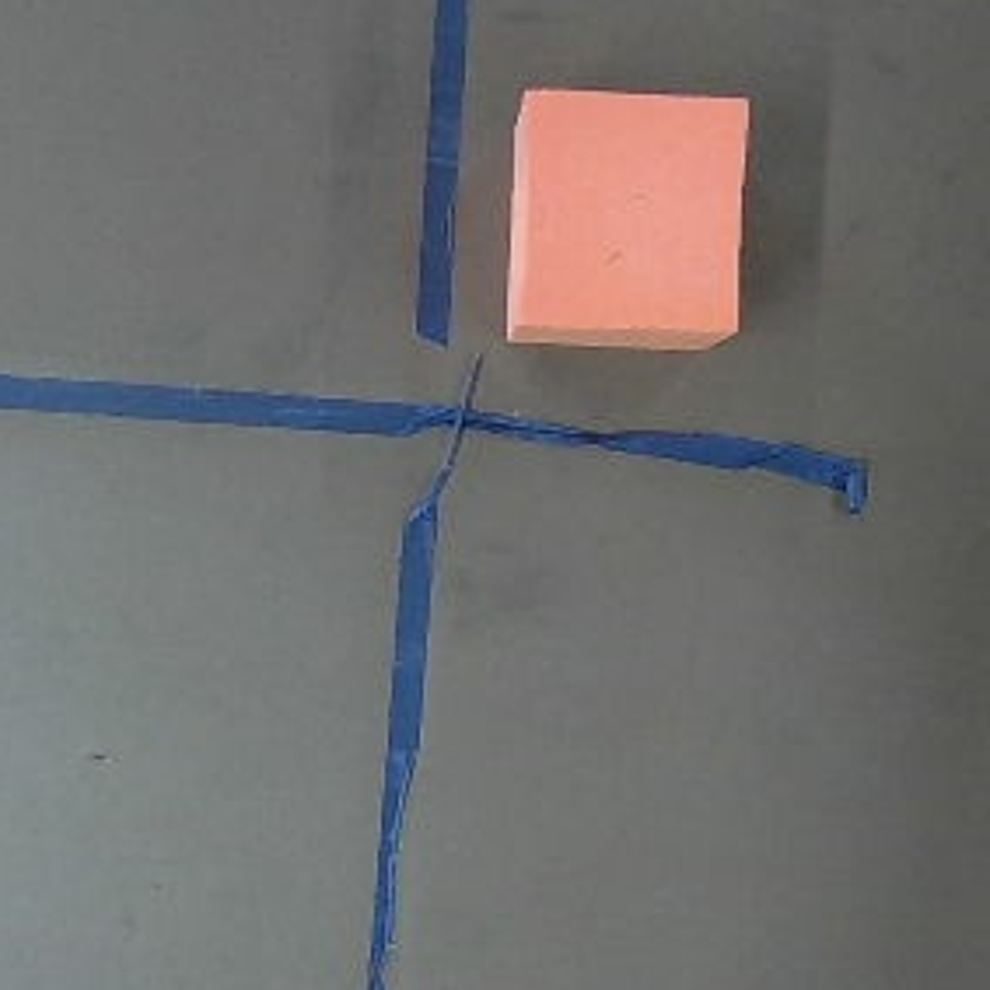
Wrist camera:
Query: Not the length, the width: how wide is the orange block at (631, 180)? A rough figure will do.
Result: 6 centimetres
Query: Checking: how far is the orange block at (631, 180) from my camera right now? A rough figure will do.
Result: 42 centimetres
